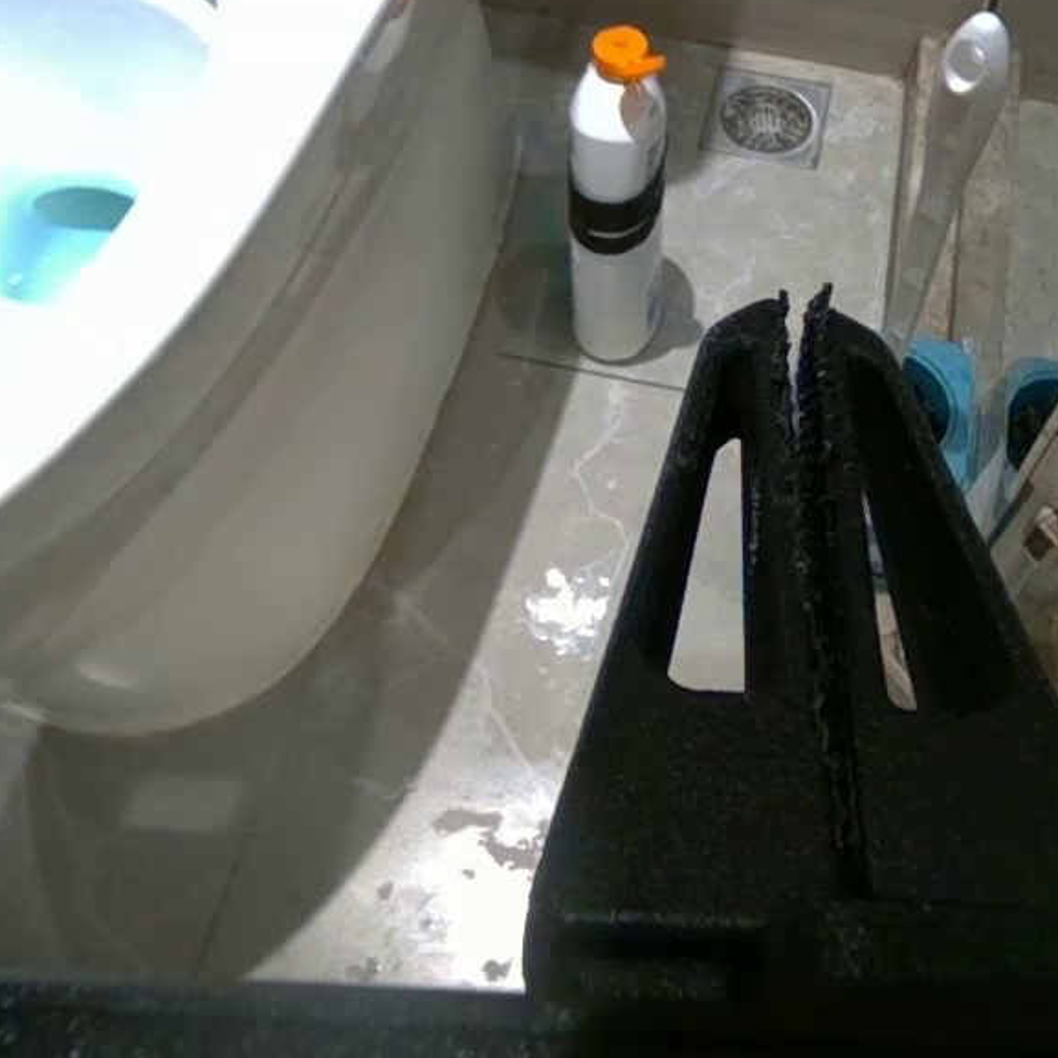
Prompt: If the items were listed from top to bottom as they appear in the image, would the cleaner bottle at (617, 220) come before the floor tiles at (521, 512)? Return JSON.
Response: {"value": "yes"}

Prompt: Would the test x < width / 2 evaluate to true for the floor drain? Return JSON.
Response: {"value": "no"}

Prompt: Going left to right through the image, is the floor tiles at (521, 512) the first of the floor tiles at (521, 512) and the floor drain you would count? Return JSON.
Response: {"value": "yes"}

